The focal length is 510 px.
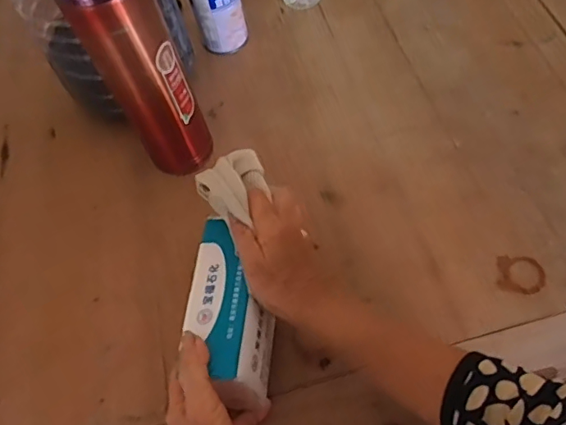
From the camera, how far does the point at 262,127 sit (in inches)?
25.47

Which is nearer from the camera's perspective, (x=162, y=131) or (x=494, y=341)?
(x=494, y=341)

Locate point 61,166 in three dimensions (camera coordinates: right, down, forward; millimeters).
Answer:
(-270, -55, 656)

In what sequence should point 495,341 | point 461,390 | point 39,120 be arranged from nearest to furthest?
point 461,390 → point 495,341 → point 39,120

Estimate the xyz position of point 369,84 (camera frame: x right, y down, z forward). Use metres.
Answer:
(0.114, -0.164, 0.668)

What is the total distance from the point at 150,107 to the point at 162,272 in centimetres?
17.4

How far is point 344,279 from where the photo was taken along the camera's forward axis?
526 millimetres

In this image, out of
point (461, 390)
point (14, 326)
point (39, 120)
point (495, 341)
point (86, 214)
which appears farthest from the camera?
point (39, 120)

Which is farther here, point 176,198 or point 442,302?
point 176,198

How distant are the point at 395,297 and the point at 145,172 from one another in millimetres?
330

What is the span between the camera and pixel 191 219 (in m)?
0.585

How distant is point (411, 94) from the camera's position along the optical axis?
25.69 inches

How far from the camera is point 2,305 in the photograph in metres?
0.570

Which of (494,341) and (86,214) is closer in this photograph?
(494,341)

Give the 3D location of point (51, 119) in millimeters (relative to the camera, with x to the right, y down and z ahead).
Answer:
(-302, -120, 706)

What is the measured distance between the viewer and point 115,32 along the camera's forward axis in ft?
1.559

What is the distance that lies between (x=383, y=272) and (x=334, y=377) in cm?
12.0

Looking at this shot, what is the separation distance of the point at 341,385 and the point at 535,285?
0.219m

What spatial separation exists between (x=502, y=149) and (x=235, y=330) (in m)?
0.381

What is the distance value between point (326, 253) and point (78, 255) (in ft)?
0.912

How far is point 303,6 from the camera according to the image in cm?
75.9

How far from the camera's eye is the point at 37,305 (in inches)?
22.33

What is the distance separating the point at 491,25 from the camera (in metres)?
0.708
